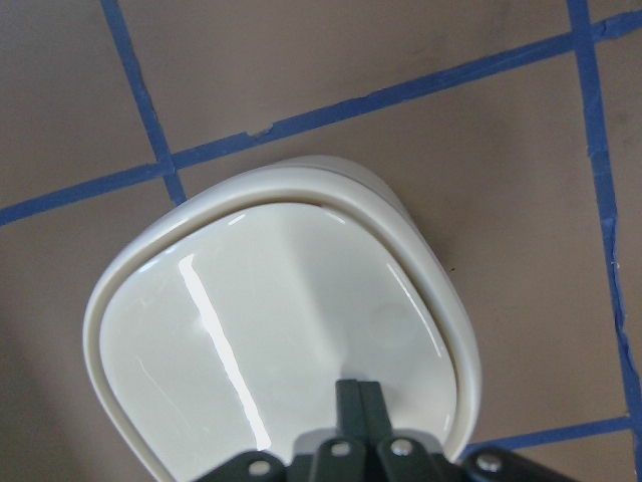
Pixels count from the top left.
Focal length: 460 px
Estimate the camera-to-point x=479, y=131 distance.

26.1 cm.

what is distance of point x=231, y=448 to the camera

17.1 cm.

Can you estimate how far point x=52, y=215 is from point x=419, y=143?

23.4 cm.

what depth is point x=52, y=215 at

29.5 cm.

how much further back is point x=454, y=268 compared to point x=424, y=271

13.7 cm.

